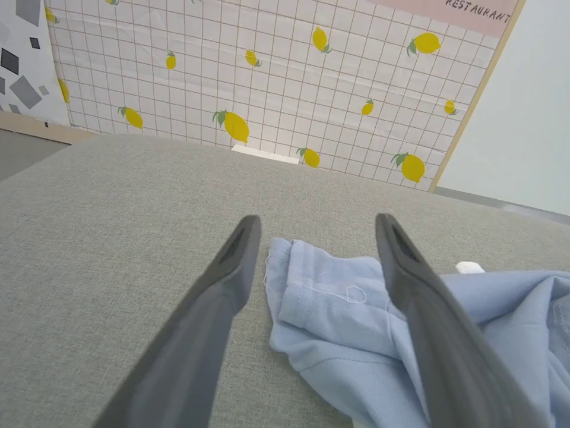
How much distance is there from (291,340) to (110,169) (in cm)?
29.7

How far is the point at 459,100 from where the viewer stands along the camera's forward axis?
2.545ft

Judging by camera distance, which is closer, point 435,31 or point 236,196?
point 236,196

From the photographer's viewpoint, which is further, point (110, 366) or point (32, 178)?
point (32, 178)

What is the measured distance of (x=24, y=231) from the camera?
0.26 metres

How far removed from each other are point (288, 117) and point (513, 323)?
31.76 inches

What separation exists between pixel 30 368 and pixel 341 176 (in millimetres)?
376

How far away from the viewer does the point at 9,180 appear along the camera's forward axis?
1.085 feet

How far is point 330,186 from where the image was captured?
1.273ft

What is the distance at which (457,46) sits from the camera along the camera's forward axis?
27.64 inches

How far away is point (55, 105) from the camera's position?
0.96 metres

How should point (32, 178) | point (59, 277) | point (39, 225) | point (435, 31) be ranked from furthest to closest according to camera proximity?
point (435, 31)
point (32, 178)
point (39, 225)
point (59, 277)

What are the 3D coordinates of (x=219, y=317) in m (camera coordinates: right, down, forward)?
(-0.017, 0.026, 0.076)

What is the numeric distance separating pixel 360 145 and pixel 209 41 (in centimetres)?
52.7

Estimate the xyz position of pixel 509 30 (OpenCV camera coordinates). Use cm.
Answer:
(58.1, -47.5, 66.5)

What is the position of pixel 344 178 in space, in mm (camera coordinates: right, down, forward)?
(89, -55, 425)

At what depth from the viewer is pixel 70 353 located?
0.18 m

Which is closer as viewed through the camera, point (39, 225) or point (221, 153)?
point (39, 225)

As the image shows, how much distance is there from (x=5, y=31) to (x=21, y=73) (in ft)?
0.39

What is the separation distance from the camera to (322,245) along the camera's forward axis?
0.930 ft

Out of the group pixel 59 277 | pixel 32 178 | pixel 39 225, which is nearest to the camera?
pixel 59 277

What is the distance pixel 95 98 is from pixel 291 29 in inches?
25.88

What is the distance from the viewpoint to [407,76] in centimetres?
76.2
